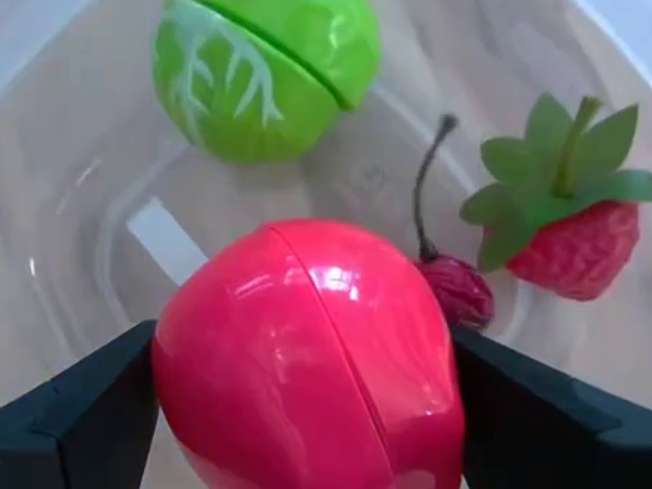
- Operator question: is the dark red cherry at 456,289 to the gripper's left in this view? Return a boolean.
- false
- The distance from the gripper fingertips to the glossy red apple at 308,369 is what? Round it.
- 4 centimetres
